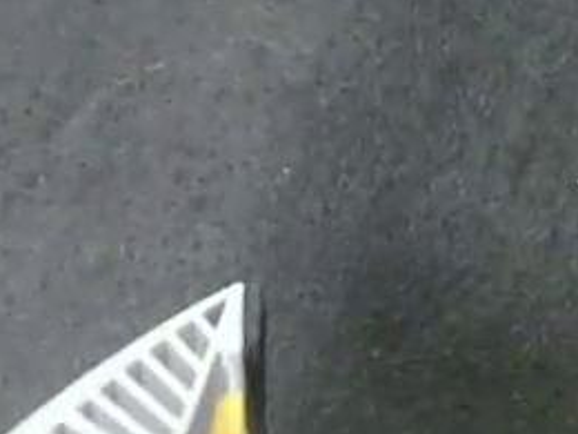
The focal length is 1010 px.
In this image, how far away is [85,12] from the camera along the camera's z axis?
15.9cm

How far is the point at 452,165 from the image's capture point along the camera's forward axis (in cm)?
15.7

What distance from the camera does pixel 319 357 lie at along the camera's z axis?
0.521ft

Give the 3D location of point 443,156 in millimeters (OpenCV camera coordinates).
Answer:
(24, -9, 157)

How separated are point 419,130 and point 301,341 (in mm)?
38

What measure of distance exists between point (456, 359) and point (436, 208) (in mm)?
24

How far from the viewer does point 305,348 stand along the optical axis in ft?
0.521

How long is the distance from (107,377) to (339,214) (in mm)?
57

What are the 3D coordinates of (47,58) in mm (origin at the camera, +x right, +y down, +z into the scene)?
(-38, -25, 159)

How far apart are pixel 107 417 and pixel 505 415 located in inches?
2.96

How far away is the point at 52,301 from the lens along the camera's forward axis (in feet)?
0.525

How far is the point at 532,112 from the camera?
0.156 m

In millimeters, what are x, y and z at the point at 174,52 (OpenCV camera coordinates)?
(-18, -26, 158)

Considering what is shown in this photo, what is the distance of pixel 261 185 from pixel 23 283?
4.0 centimetres

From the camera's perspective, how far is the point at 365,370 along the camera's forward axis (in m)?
0.158

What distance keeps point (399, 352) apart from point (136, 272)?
4.3cm

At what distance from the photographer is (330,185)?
15.8 centimetres

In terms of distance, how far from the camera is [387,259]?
0.158m
